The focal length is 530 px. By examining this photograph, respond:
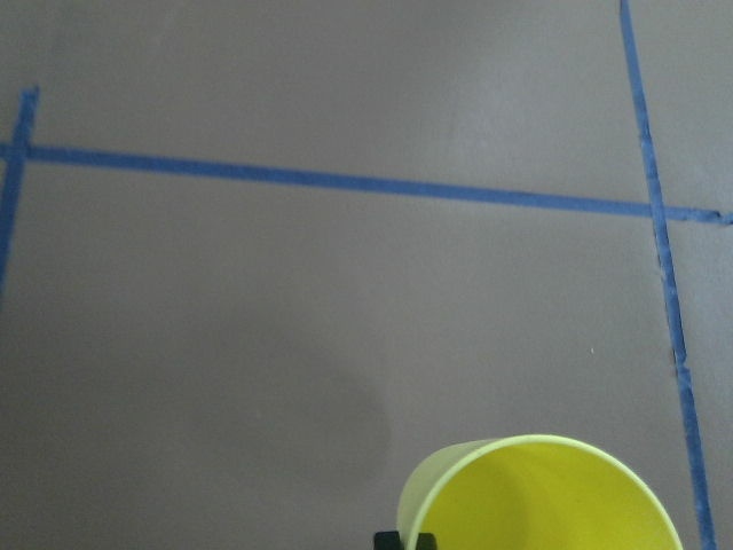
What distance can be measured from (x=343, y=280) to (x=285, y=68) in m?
0.14

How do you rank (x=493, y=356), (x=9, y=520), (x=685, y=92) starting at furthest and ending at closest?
(x=685, y=92), (x=493, y=356), (x=9, y=520)

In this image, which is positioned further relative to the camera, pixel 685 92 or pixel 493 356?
pixel 685 92

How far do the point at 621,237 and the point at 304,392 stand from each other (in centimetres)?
22.9

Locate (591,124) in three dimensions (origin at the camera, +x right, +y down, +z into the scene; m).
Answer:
(0.157, -0.107, 0.372)

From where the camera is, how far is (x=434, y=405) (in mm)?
298

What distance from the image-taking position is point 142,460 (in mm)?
265

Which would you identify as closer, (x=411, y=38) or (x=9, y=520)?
(x=9, y=520)

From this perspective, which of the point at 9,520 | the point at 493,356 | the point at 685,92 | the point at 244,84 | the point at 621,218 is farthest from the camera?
the point at 685,92

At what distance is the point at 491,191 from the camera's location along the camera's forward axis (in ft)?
1.12

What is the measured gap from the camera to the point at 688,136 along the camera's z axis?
0.38 metres

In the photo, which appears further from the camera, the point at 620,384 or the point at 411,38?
the point at 411,38

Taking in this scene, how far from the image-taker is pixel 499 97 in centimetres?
36.4

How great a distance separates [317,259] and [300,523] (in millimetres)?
141

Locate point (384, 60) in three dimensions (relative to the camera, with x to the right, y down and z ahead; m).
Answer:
(0.012, -0.146, 0.356)

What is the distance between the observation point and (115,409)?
0.27 meters

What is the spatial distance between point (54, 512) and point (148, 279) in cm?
12.1

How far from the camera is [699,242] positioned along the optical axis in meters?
0.36

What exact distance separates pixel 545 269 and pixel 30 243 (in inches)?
11.69

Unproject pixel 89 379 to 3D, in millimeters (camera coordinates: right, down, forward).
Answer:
(-141, 52, 271)

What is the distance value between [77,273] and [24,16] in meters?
0.17

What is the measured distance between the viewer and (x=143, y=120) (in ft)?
1.03

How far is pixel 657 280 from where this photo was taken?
347 millimetres
